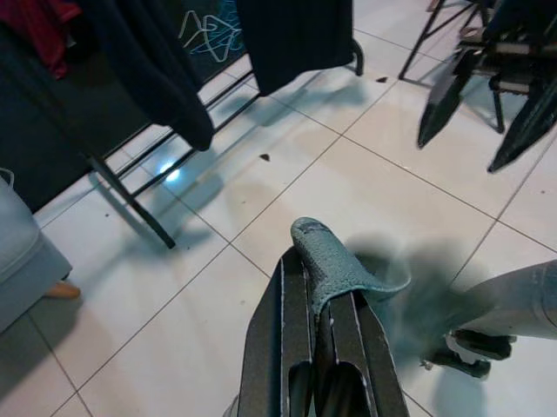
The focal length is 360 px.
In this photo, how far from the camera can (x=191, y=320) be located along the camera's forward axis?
949mm

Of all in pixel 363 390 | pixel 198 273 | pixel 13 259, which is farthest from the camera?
pixel 198 273

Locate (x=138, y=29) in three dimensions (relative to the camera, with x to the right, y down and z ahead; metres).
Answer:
(-0.288, -0.358, 0.704)

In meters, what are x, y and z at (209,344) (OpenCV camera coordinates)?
(-0.186, 0.360, 0.907)

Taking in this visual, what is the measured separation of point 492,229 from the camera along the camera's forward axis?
0.969m

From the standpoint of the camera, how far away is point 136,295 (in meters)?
1.009

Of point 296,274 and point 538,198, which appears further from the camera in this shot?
point 538,198

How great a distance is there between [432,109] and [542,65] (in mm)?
69

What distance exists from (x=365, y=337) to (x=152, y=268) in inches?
42.25

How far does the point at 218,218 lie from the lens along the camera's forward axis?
1.124 meters

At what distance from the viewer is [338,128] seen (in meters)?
1.280

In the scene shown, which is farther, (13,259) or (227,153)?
(227,153)

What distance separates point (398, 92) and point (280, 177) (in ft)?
1.936

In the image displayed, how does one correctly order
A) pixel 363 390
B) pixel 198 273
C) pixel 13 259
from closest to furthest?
pixel 363 390
pixel 13 259
pixel 198 273

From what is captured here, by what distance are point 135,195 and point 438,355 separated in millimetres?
1035

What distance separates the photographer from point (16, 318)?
773 mm

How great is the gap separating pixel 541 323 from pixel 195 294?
80.6cm

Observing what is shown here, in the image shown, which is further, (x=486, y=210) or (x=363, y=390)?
(x=486, y=210)

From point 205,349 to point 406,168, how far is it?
2.654ft

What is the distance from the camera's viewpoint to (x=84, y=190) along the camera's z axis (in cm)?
128.6

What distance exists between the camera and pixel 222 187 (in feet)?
3.931

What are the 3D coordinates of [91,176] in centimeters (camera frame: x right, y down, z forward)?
(-71.8, -11.3, 132.3)

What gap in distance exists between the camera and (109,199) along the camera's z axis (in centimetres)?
124.5
